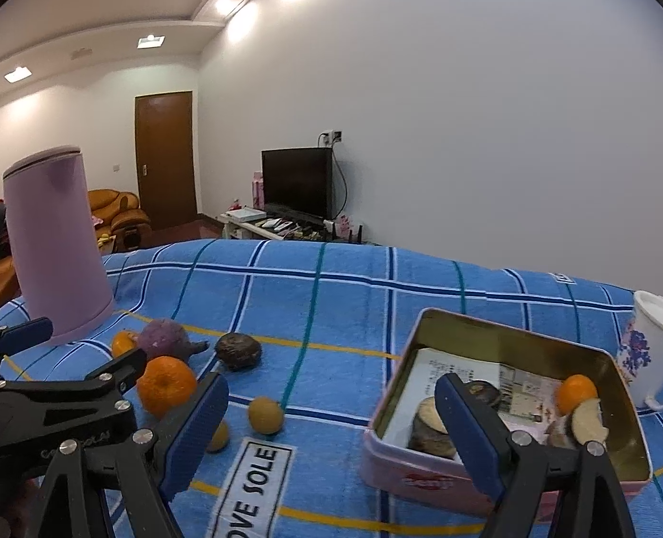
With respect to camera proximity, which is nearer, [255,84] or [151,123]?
[255,84]

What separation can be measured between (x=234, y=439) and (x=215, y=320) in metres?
0.15

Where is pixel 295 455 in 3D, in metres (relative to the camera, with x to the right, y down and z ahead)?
(-0.023, 0.118, 0.159)

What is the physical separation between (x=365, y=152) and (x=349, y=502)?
1.68 metres

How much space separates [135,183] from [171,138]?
2.764 ft

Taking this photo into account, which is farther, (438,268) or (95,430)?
(438,268)

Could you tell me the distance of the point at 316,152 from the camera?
168.3 cm

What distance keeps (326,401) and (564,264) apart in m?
1.18

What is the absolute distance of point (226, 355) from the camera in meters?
0.22

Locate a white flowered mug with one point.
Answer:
(656,349)

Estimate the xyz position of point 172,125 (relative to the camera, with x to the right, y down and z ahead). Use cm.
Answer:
(-231.9, -219.2, 350.6)

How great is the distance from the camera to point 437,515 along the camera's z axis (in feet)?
0.38

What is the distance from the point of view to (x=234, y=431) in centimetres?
17.3

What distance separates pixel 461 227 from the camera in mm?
1260

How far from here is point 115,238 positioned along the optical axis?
192.3cm

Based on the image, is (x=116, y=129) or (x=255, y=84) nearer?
(x=255, y=84)

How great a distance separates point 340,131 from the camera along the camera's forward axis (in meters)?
1.69

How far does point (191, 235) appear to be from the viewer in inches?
138.33

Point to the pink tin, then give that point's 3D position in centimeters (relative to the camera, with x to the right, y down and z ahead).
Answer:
[517, 335], at (16.3, 5.4, 21.4)
